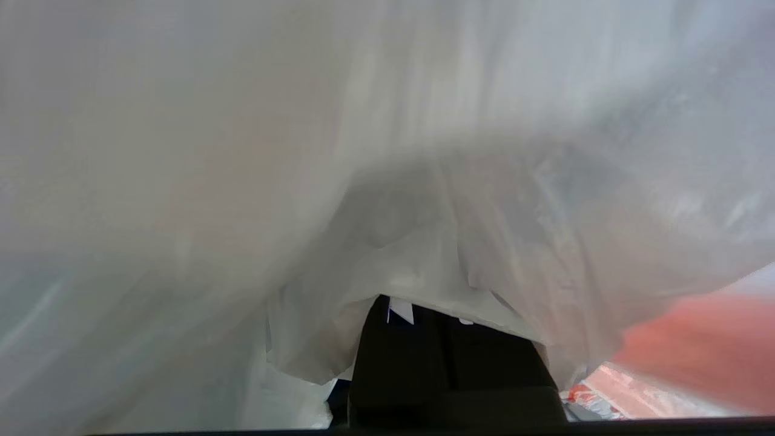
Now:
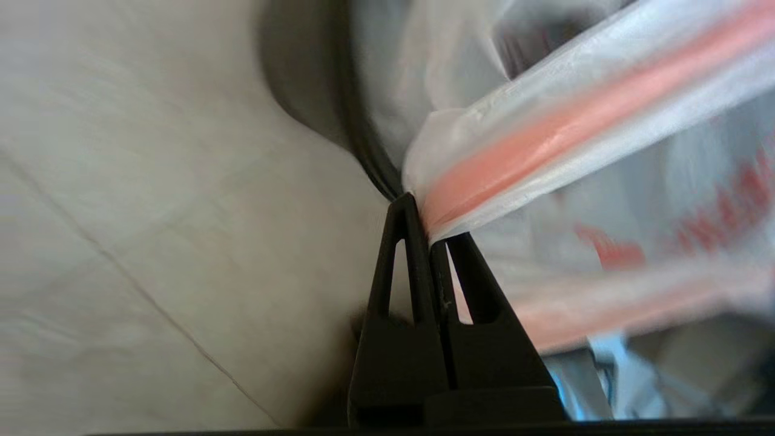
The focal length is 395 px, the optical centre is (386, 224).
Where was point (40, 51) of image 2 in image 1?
out of view
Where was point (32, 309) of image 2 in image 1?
out of view
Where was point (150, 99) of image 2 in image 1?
out of view
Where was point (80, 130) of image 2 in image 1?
out of view
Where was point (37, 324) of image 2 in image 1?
out of view
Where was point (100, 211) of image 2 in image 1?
out of view
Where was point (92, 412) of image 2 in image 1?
out of view
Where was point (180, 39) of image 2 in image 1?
out of view
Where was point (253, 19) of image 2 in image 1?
out of view
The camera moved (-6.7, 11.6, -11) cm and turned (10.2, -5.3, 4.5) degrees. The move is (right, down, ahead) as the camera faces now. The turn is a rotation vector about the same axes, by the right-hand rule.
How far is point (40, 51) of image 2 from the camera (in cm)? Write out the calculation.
Match in image 1: out of view, so can't triangulate
Depth ~ 33.2 cm
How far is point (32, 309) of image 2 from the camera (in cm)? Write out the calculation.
Match in image 1: out of view, so can't triangulate
Depth ~ 38.6 cm
